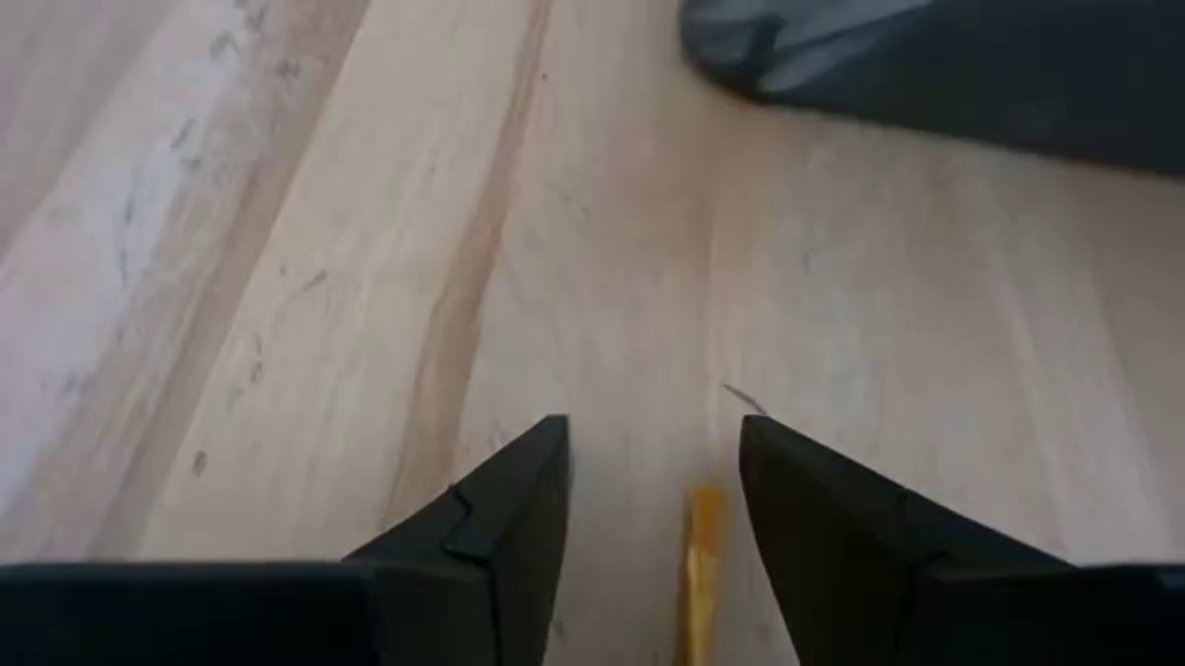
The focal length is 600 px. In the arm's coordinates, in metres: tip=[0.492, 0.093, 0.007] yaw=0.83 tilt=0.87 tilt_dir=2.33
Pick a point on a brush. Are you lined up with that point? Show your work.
Brush: pixel (704, 554)
Spot straight below the gripper: (651, 440)
Error right in the picture ~ 0.008 m
Error up in the picture ~ -0.019 m
Picture right, in the arm's axes = (cos(yaw), sin(yaw)) = (cos(0.83), sin(0.83)) = (0.675, 0.738)
Picture up, in the arm's axes = (-sin(yaw), cos(yaw)) = (-0.738, 0.675)
Move = error right * picture right + error up * picture up = 0.008 * (0.675, 0.738) + (-0.019) * (-0.738, 0.675) = (0.019, -0.007) m
Goal = tip + move = (0.492, 0.093) + (0.019, -0.007) = (0.511, 0.086) m
Distance to move = sqrt(0.019**2 + (-0.007)**2) = 0.02025 m
Lined up (within 0.02 m)? 0.02025 >= 0.02, so no
